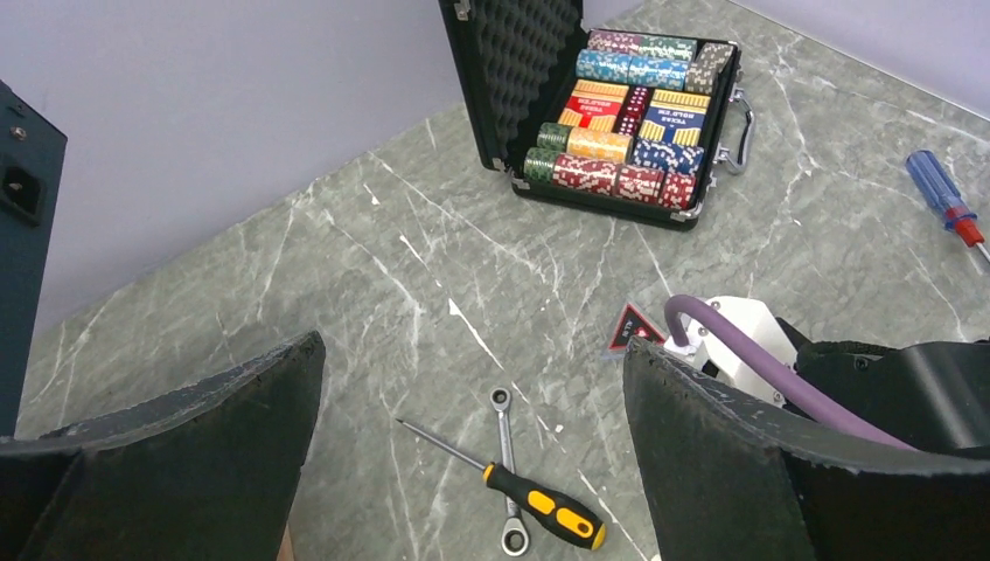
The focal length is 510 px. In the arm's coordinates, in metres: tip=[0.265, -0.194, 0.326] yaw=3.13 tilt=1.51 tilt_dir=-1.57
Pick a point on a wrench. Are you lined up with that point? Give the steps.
Wrench: at (514, 532)
Where the gripper would land if lowered vertically: (538, 530)
Gap right in the image ≈ -0.019 m
Gap up in the image ≈ -0.001 m
Image right, in the arm's axes = (cos(yaw), sin(yaw)) = (cos(3.13), sin(3.13)) = (-1.000, 0.012)
Image up, in the arm's axes = (-sin(yaw), cos(yaw)) = (-0.012, -1.000)
Move = gap right * image right + gap up * image up = -0.019 * (-1.000, 0.012) + (-0.001) * (-0.012, -1.000) = (0.019, 0.001) m
Target = tip + move = (0.265, -0.194) + (0.019, 0.001) = (0.284, -0.193) m
Distance to move = sqrt(0.019^2 + 0.001^2) = 0.019 m
Lined up (within 0.02 m)? 0.019 < 0.02, so yes
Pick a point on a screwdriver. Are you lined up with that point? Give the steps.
Screwdriver: at (562, 514)
Where the gripper would land if lowered vertically: (538, 530)
Gap right in the image ≈ 0.020 m
Gap up in the image ≈ 0.005 m
Image right, in the arm's axes = (cos(yaw), sin(yaw)) = (cos(3.13), sin(3.13)) = (-1.000, 0.012)
Image up, in the arm's axes = (-sin(yaw), cos(yaw)) = (-0.012, -1.000)
Move = gap right * image right + gap up * image up = 0.020 * (-1.000, 0.012) + 0.005 * (-0.012, -1.000) = (-0.020, -0.005) m
Target = tip + move = (0.265, -0.194) + (-0.020, -0.005) = (0.245, -0.199) m
Distance to move = sqrt((-0.020)^2 + (-0.005)^2) = 0.021 m
Lined up (within 0.02 m)? 0.021 >= 0.02, so no
